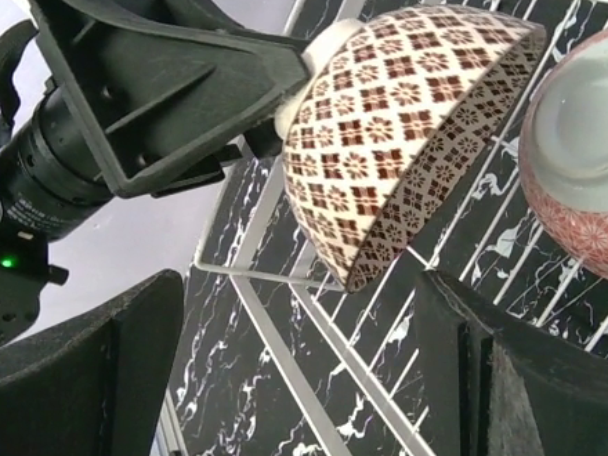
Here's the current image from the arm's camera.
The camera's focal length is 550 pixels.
Which sits in front relative to the camera, point (601, 413) or point (336, 369)?
Answer: point (601, 413)
depth of point (191, 449)
(in cm) No need to be exact.
Answer: 67 cm
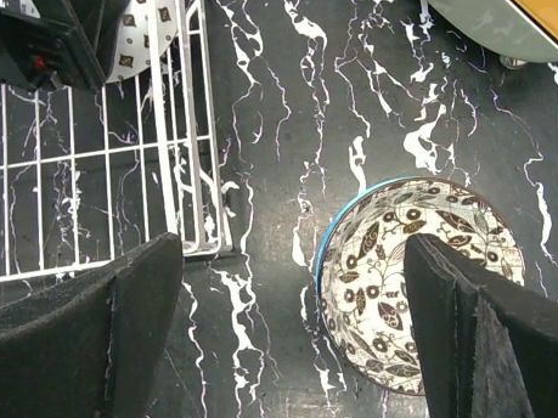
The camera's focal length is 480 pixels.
Which sits in front relative to the camera, point (429, 242) or point (77, 238)?
Answer: point (429, 242)
depth of point (88, 136)
(in cm) No need to be exact.
Answer: 42 cm
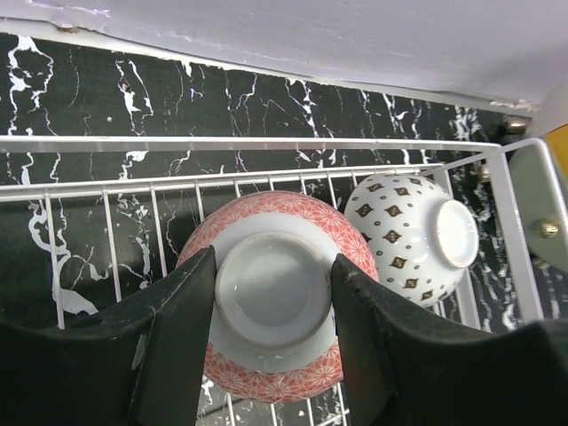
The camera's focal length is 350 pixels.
Which sits in front relative to the camera, point (252, 195) or point (262, 129)?
Answer: point (252, 195)
depth of point (369, 320)
(in cm) No need to be exact.
Answer: 9 cm
